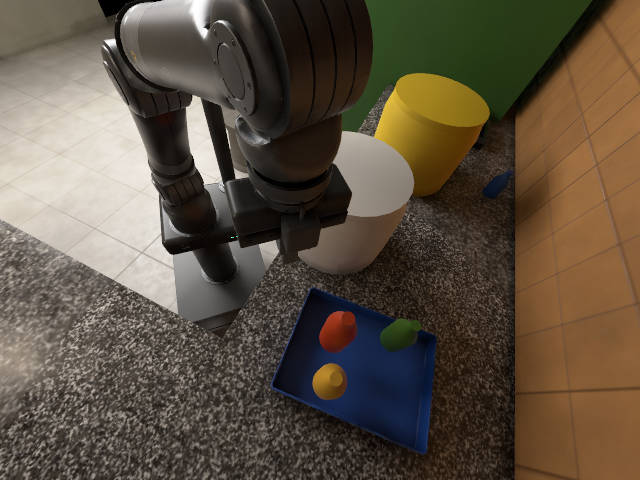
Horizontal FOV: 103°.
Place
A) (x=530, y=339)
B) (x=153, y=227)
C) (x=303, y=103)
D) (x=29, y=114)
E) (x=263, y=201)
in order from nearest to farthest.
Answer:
1. (x=303, y=103)
2. (x=263, y=201)
3. (x=530, y=339)
4. (x=153, y=227)
5. (x=29, y=114)

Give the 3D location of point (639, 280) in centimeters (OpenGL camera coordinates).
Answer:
(61.5, -7.8, -49.2)

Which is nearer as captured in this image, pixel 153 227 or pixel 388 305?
pixel 388 305

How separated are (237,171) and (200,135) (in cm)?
59.5

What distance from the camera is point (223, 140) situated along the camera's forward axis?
2.761 feet

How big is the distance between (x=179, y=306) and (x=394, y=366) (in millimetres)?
1073

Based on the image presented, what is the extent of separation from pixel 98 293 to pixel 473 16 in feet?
5.835

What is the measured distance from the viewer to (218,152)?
2.867 feet

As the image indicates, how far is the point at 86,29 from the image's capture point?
124.23 inches

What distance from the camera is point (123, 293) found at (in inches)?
26.76

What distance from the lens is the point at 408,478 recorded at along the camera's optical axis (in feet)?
1.803

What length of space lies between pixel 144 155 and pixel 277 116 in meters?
2.605

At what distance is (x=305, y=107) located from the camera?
0.131 metres

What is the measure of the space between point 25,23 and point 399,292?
4554 mm

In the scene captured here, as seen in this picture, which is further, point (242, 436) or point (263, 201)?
point (242, 436)

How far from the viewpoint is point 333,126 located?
7.11 inches

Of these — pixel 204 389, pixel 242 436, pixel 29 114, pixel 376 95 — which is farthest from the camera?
pixel 29 114

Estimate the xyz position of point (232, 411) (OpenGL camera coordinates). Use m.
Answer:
(-0.196, -0.385, -0.573)

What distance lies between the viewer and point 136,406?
0.557 meters

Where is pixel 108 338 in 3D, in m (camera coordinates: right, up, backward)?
(-0.513, -0.239, -0.619)

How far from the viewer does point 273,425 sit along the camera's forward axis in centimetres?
56.9

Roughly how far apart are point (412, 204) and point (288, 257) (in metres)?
0.799

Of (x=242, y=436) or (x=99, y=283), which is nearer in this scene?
(x=242, y=436)
